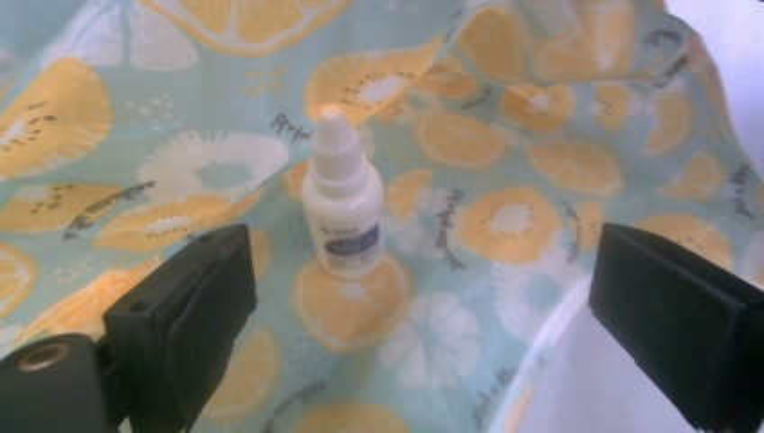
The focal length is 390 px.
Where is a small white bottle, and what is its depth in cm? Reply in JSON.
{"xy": [343, 193], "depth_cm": 13.7}
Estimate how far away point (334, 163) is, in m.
0.129
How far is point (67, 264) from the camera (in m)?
0.180
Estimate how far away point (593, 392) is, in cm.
15.1
